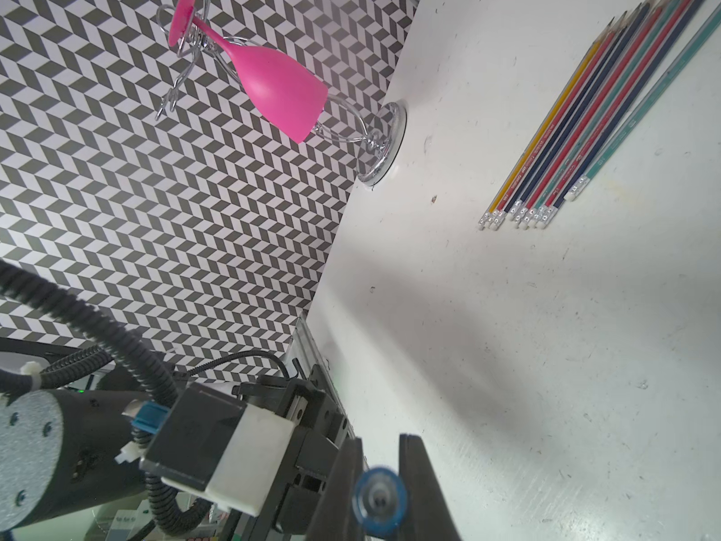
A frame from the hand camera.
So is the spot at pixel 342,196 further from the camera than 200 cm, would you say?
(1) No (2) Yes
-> (1) No
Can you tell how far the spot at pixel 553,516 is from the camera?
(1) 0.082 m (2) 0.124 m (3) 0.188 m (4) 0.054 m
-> (3) 0.188 m
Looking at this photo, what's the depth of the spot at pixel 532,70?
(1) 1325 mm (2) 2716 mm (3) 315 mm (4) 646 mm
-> (3) 315 mm
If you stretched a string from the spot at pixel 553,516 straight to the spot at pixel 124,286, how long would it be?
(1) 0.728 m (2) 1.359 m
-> (1) 0.728 m
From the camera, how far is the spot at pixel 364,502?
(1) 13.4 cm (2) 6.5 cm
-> (2) 6.5 cm
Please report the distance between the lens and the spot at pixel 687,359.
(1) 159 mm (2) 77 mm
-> (1) 159 mm
